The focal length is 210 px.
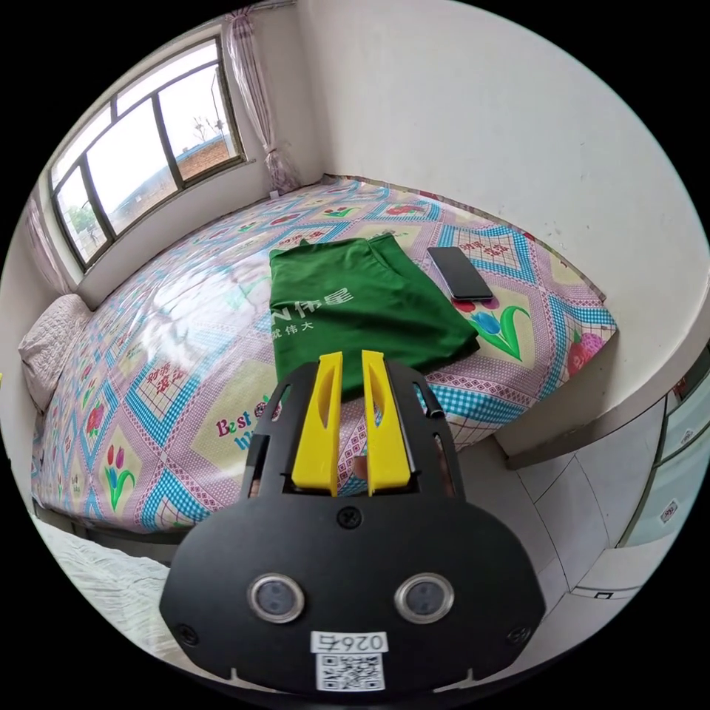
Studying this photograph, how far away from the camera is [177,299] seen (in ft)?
2.02

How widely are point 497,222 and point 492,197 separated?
0.10 m

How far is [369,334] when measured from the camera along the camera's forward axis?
360mm

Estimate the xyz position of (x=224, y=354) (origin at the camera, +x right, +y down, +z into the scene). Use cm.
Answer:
(-28.2, -1.0, 39.2)

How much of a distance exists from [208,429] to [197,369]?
0.508ft

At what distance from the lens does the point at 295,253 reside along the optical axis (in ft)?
1.75

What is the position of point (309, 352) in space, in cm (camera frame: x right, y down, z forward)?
(-8.2, -1.2, 35.5)

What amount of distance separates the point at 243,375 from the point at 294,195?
5.957ft

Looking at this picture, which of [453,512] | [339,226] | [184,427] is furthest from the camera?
[339,226]

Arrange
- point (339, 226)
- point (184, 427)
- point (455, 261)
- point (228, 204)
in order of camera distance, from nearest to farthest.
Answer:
1. point (184, 427)
2. point (455, 261)
3. point (339, 226)
4. point (228, 204)

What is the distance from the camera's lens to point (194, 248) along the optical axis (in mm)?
1054

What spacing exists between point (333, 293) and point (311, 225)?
579mm

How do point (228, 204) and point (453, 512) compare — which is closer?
point (453, 512)

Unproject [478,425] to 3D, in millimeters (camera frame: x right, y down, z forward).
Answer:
(198, 108, 296)

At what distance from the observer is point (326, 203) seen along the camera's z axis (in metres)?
1.01

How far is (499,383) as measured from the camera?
0.30 metres

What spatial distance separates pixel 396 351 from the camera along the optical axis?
33.3cm

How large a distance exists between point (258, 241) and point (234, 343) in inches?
25.13

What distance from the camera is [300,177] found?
162.7 centimetres

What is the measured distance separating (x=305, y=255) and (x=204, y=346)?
0.35 metres

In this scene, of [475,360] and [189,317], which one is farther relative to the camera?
[189,317]

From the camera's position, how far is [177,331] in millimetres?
479

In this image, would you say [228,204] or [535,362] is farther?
[228,204]
